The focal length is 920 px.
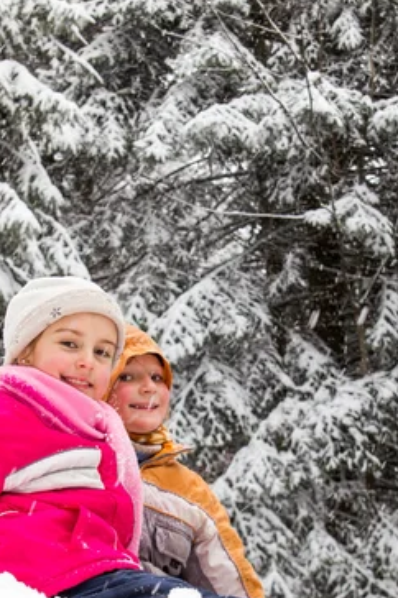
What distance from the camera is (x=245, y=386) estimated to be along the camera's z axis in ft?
31.8

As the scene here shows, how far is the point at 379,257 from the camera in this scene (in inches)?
389

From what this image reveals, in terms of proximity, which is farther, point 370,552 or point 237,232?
point 237,232

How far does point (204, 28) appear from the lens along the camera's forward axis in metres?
10.9

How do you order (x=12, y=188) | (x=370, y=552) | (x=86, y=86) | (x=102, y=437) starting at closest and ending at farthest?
(x=102, y=437) < (x=12, y=188) < (x=370, y=552) < (x=86, y=86)

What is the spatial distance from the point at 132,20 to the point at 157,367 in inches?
305

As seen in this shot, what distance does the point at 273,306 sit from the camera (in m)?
10.4

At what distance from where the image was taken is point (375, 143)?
10.3 m

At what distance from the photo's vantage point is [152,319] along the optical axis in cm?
934

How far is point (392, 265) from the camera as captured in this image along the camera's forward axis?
10268mm

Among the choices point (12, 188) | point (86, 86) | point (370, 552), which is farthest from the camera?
point (86, 86)

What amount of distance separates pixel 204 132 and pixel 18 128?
2208mm

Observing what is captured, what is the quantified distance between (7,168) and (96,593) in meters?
6.05

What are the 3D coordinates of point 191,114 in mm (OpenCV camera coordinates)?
(-83, -2062, 10395)

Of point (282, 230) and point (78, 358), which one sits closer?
point (78, 358)

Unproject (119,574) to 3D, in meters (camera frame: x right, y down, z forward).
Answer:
(-0.20, 0.70, 2.31)

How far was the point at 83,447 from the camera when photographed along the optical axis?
8.94ft

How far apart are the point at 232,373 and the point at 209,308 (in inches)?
29.1

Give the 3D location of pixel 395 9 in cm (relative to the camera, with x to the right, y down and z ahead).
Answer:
(221, -326, 1053)

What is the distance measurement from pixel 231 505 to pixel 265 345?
200cm

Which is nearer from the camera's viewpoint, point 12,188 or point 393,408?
point 12,188

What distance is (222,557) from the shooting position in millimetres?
3490

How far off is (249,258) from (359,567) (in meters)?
3.65
